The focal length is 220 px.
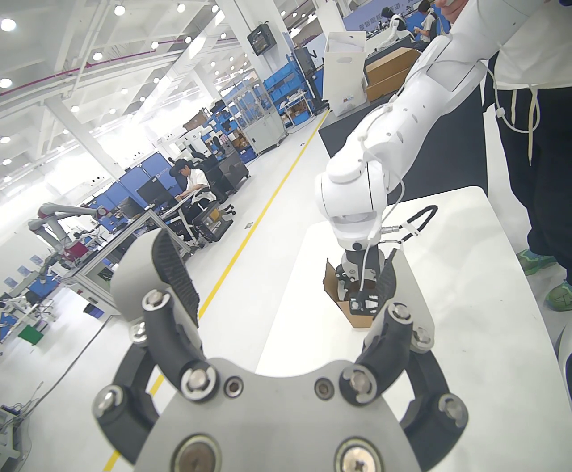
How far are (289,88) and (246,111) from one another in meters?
1.575

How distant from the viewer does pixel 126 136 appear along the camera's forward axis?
6.466 meters

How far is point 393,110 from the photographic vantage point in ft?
1.042

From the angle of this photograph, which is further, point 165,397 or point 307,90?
point 307,90

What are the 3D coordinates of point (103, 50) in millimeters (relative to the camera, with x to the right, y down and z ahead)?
(-4594, -4942, 5038)

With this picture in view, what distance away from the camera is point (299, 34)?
616.5cm

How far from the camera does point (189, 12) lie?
5.426 meters

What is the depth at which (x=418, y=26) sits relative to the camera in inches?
150.86

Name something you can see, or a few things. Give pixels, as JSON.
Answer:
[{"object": "carton", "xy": [356, 318]}]

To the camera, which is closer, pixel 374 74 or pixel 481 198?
pixel 481 198

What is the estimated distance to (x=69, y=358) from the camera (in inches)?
116.75

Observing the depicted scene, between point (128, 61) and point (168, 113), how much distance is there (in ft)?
5.338

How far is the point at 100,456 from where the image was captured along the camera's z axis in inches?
55.34

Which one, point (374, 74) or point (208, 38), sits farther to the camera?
point (208, 38)

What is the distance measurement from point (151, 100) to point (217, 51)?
263.7 centimetres

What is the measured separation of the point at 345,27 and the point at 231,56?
11.441 ft

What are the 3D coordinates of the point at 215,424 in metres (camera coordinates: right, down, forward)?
(-0.016, 0.046, 0.050)

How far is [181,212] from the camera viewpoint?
3.185 m
